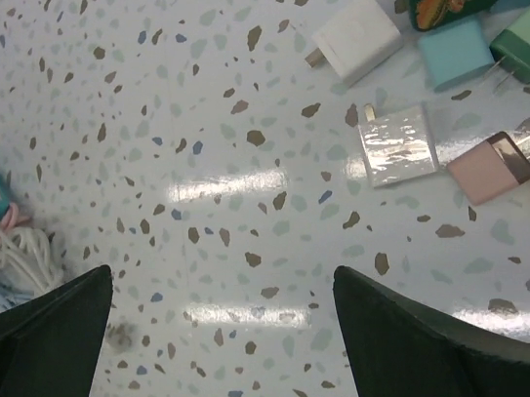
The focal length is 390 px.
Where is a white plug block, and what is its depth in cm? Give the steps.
Position in the image: (359, 37)
Endpoints: (338, 13), (378, 65)
Size in the image = sqrt((378 - 338)^2 + (65 - 13)^2) = 66 px
Physical size: about 5.6 cm
Depth = focal length * physical size / size in the image = 390 * 5.6 / 66 = 33.1 cm
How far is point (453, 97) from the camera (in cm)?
31.5
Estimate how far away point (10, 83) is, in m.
0.581
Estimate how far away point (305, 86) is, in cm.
37.2
